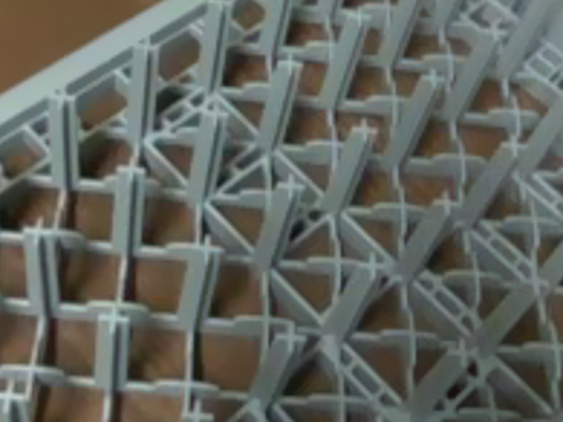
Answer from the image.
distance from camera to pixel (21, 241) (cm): 49.6
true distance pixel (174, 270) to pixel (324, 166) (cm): 11.4
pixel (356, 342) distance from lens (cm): 50.2
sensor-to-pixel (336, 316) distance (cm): 50.1
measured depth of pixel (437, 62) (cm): 61.2
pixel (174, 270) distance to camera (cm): 50.8
